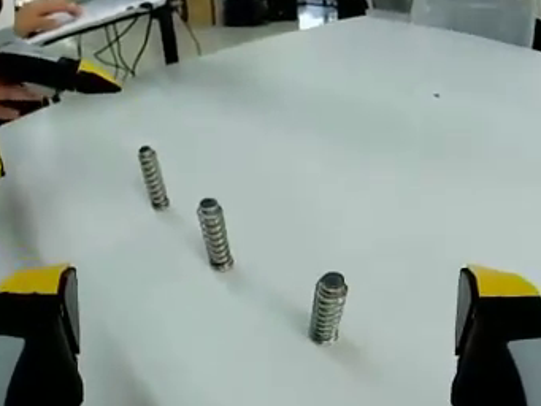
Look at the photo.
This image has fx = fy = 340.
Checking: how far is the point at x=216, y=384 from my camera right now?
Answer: 17 centimeters
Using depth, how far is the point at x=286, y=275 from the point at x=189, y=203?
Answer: 12 centimeters
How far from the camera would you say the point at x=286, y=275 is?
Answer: 23 centimeters
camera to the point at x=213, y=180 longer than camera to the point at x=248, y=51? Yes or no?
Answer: no
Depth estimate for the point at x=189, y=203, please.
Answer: 30 centimeters
